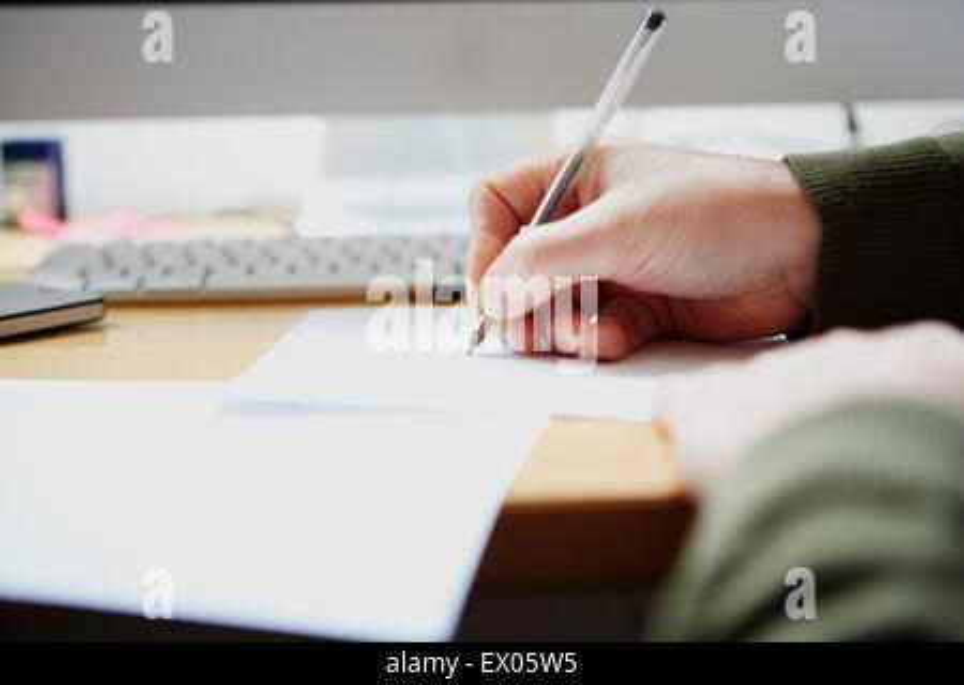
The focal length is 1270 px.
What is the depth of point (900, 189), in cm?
44.0
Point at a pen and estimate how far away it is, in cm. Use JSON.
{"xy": [590, 133], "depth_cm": 46.4}
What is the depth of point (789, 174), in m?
0.457
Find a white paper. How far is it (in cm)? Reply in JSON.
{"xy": [444, 371], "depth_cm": 42.7}
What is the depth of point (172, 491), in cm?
35.0
